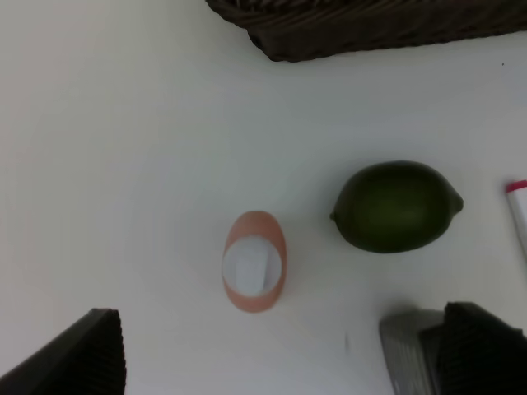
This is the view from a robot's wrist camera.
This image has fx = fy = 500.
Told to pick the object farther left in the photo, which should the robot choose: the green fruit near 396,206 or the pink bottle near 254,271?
the pink bottle
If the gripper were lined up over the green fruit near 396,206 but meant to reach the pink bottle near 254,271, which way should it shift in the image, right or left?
left
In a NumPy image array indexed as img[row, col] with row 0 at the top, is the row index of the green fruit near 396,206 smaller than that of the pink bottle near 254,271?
yes
